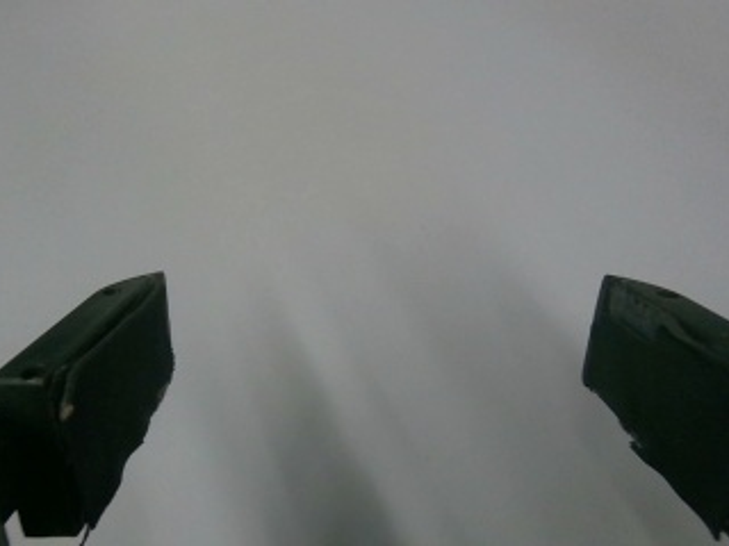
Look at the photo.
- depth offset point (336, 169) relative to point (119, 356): 14.4 cm
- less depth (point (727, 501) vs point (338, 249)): point (727, 501)
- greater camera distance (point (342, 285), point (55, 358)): point (342, 285)
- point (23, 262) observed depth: 19.0 cm
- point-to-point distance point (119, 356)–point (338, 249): 12.6 cm
